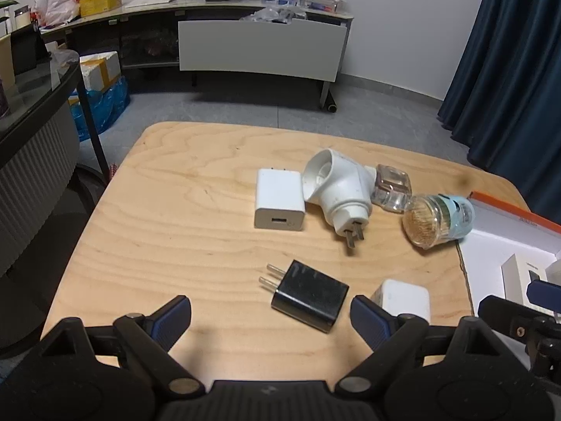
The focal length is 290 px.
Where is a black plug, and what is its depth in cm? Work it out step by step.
Position in the image: (307, 295)
Opposite edges: (289, 315), (312, 268)
Span in pixels = √((312 − 289)² + (315 − 268)²) = 52 px
Actual span ≈ 3.7 cm
Depth = focal length × actual span / span in pixels = 290 × 3.7 / 52 = 20.6 cm
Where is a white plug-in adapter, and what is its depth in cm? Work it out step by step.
Position in the image: (279, 200)
Opposite edges: (255, 198), (304, 201)
Span in pixels = √((304 − 255)² + (201 − 198)²) = 49 px
Actual span ≈ 4.0 cm
Depth = focal length × actual span / span in pixels = 290 × 4.0 / 49 = 23.7 cm
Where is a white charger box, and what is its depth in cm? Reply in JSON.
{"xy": [396, 297], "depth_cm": 18.7}
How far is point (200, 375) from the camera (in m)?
0.167
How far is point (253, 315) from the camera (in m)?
0.199
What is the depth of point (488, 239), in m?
0.272
